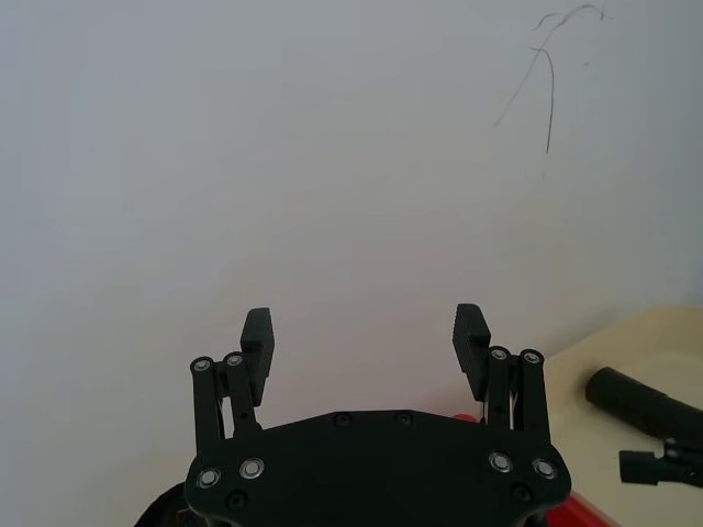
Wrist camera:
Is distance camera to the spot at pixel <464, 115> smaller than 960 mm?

Yep

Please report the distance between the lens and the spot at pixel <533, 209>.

Approximately 468 mm

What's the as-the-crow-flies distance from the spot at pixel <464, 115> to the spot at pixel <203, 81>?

Approximately 227 mm

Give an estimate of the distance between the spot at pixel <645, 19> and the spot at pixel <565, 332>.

Approximately 365 mm

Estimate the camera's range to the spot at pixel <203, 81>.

Approximately 293 mm

